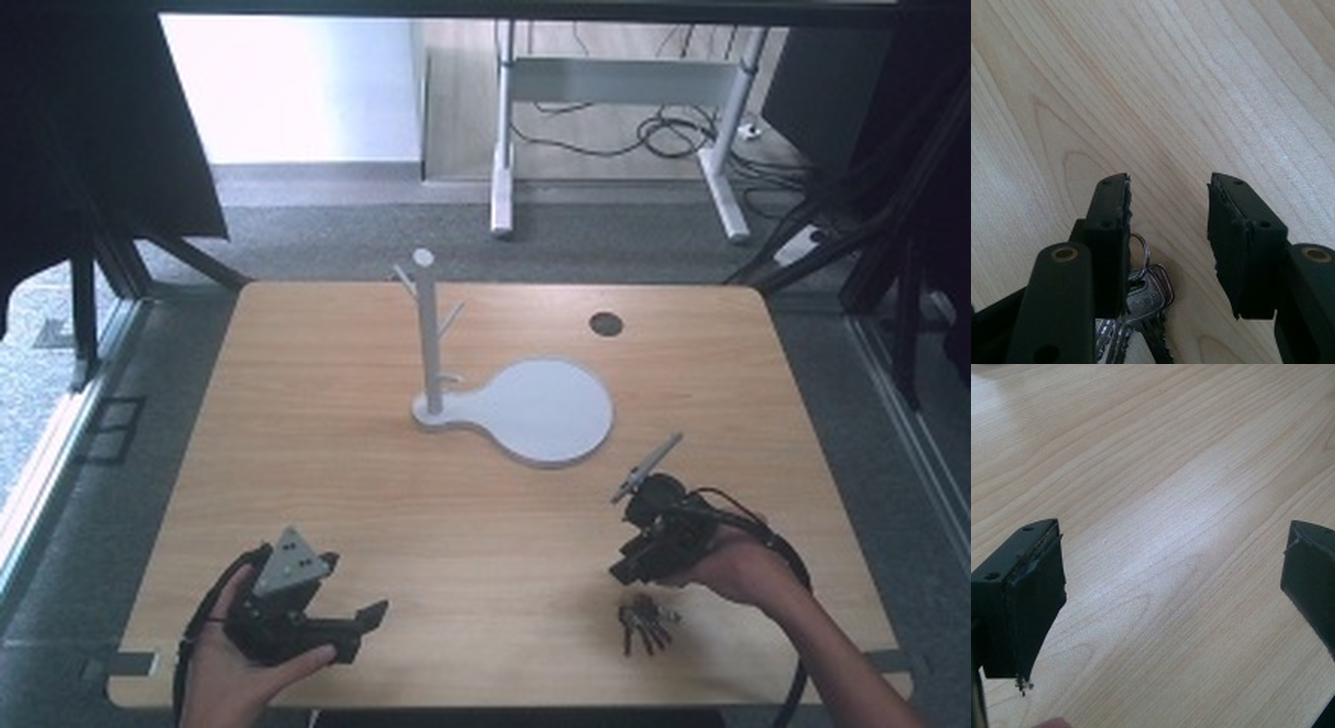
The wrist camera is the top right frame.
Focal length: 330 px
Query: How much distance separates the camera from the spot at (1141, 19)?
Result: 5.8 inches or so.
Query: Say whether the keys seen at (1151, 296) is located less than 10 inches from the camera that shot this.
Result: yes
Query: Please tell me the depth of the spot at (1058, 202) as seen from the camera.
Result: Roughly 5.9 inches.
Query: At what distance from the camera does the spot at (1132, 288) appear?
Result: I'd estimate 5.5 inches.
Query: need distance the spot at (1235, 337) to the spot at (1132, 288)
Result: About 1.9 inches apart.
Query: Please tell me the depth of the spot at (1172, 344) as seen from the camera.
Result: Approximately 5.6 inches.
